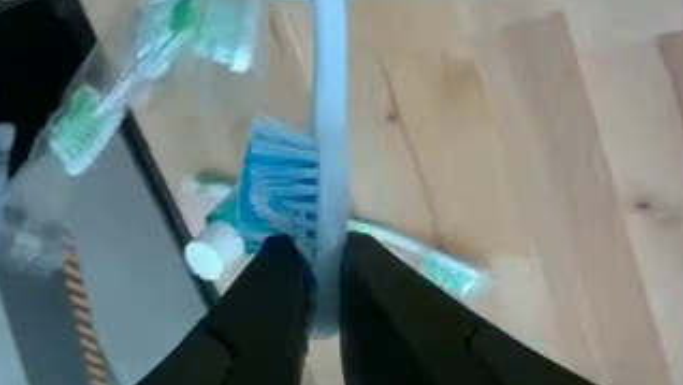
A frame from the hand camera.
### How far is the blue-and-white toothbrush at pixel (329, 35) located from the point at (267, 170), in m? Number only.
0.025

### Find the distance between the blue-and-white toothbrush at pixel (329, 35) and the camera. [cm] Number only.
11.5

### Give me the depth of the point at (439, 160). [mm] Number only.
356

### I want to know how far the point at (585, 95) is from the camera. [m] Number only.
0.308

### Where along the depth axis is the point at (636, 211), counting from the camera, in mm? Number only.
323

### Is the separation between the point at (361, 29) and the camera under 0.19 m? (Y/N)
N.

